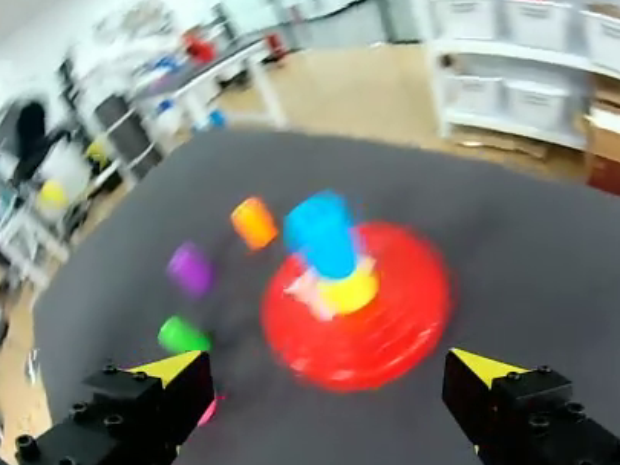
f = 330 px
[request] Depth-wise, how much farther is the point at [133, 74] than the point at [530, 69]? Report lengths in mm. Number only.
[reply] 2220
[request] Looking at this photo, would you say the point at [458, 138] is nearer to the camera than the point at [152, 292]?
[reply] No.
[request] Compute the depth difference, the point at [218, 299] minus the point at [400, 390]. Report lengths in mm. Number only.
[reply] 141
[request] Tell me the distance between the point at [218, 299] and the point at [400, 390]. Report lengths in mm. Number only.
[reply] 237
[request] The point at [126, 389] is how far from the camera? Report lengths in mm. Number only.
[reply] 68
[request] Between the point at [133, 74] and the point at [530, 69], how far is it? Report lengths in mm. Number only.
[reply] 4182
